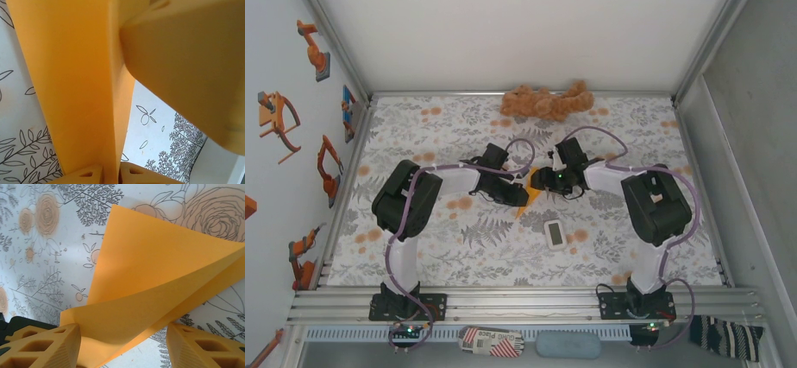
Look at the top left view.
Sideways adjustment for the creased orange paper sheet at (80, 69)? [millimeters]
11 mm to the left
